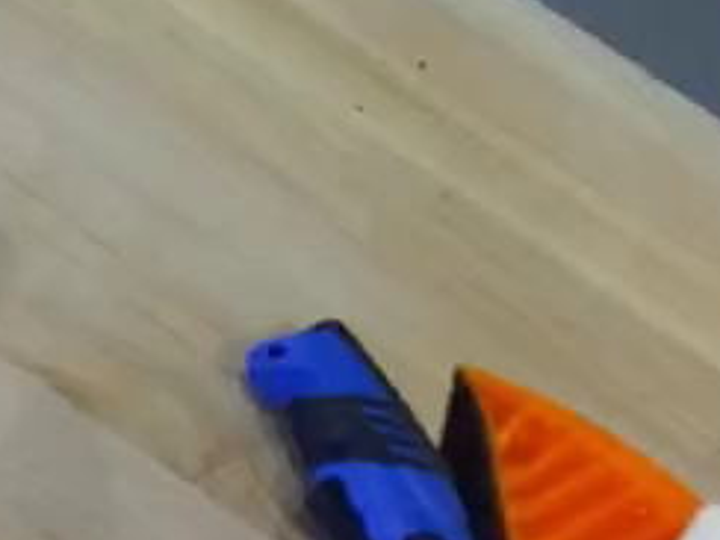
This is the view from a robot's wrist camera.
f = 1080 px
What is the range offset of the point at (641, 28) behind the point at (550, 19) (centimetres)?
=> 99.4 cm
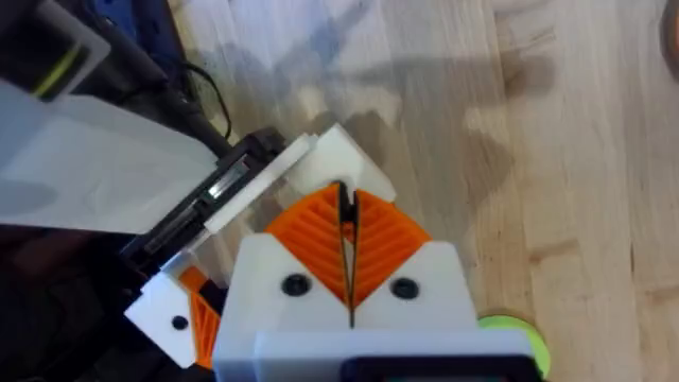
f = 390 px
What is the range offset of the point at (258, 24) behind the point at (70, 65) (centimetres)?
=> 25.6 cm
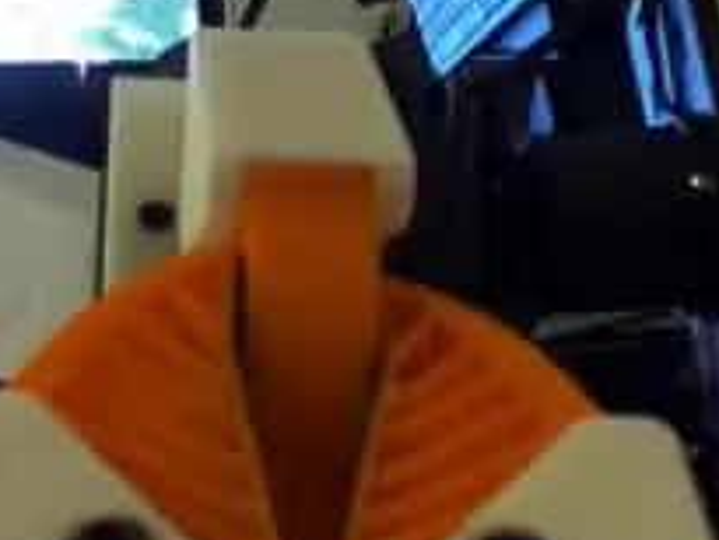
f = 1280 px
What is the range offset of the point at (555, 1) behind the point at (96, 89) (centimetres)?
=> 36.0 cm
